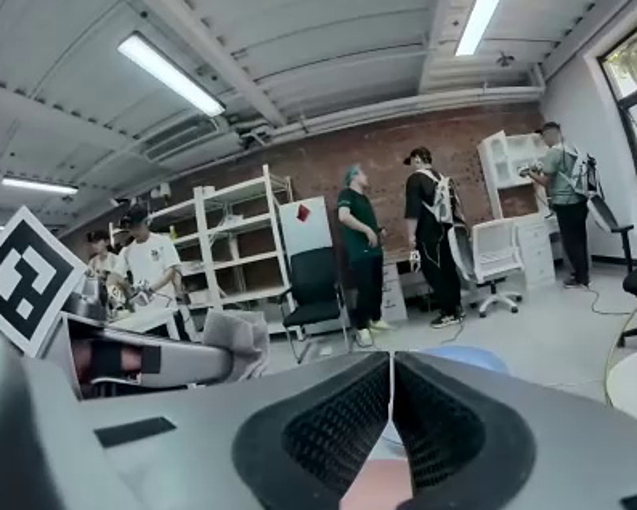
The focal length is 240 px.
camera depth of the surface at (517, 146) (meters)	2.09
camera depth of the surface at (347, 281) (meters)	3.01
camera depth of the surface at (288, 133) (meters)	2.92
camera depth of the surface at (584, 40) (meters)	0.92
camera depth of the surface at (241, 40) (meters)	1.72
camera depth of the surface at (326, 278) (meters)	2.32
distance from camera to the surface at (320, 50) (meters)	1.93
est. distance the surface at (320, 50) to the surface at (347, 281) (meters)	2.55
